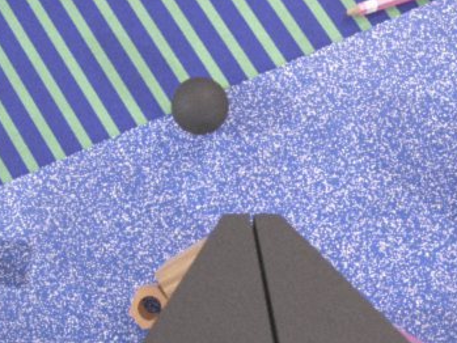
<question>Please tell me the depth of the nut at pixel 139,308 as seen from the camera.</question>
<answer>26.4 cm.</answer>
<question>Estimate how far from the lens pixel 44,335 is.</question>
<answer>Maybe 27.5 cm.</answer>
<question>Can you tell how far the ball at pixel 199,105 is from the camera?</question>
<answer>Depth: 23.6 cm.</answer>
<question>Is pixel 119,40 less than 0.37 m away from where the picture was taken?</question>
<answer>yes</answer>
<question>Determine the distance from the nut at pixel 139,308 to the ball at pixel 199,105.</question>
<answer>My estimate is 14.6 cm.</answer>
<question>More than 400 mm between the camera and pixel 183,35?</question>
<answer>no</answer>
